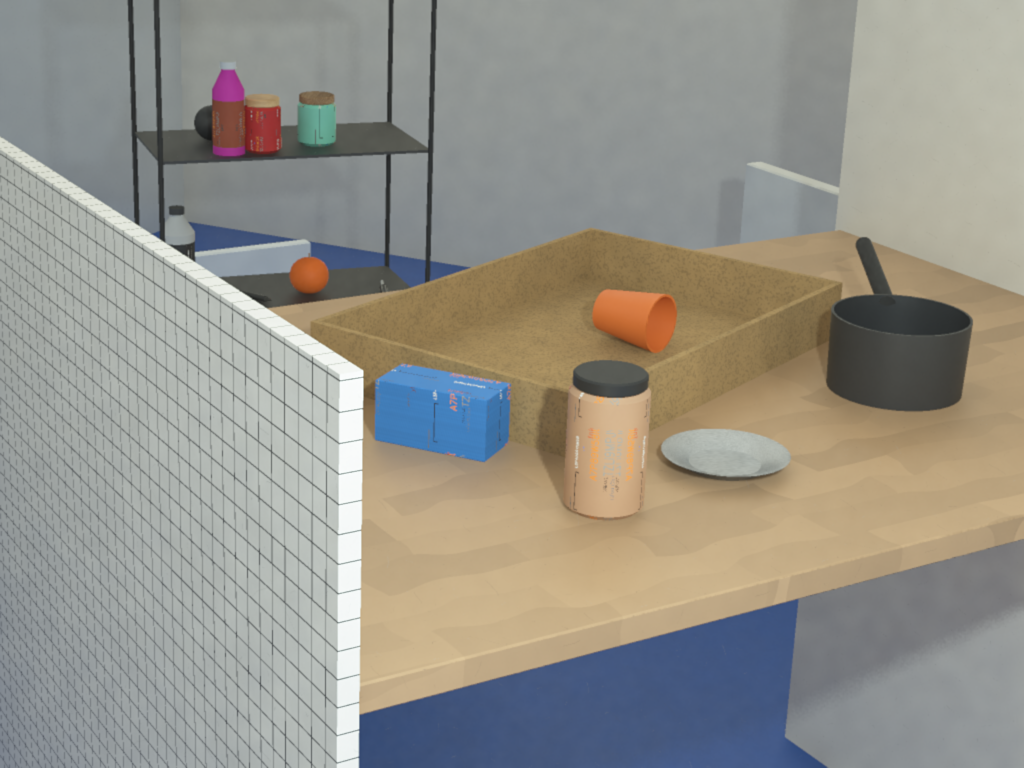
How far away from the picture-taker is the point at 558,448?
2.050m

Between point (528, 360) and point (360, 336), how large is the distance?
255 mm

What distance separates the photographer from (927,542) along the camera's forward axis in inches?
73.88

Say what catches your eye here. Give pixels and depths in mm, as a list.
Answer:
- pot (896, 358): 2206 mm
- plate (725, 453): 2065 mm

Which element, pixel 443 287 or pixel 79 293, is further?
pixel 443 287

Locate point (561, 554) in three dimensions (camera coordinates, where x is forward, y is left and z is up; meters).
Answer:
(1.809, -0.048, -0.165)

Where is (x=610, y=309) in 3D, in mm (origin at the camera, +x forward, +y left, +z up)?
(2388, -126, 95)

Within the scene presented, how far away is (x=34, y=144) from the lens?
5707 mm

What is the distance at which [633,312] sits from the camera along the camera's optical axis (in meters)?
2.364

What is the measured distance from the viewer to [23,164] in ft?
6.710

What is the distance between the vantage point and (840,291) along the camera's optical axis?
8.101 feet

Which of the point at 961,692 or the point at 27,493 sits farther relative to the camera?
the point at 961,692

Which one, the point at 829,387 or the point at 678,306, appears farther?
the point at 678,306

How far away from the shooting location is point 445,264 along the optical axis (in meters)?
6.153

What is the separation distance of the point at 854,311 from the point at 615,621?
0.801m

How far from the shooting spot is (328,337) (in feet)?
7.264

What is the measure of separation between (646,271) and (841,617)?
85.0 cm

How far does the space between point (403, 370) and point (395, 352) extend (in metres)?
0.080
